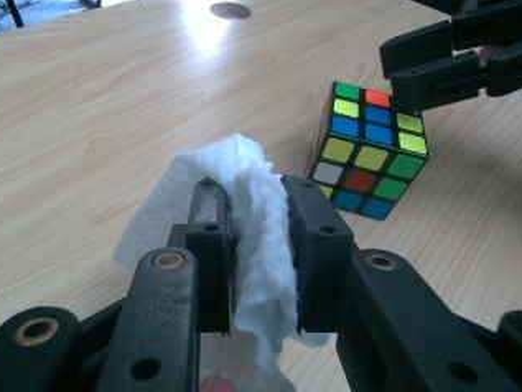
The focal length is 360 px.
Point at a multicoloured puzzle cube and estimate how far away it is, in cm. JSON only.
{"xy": [369, 154], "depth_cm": 19.6}
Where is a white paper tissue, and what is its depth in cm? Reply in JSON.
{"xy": [241, 354], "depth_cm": 8.6}
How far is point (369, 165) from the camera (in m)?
0.20
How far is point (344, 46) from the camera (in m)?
0.38
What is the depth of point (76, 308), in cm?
17.6
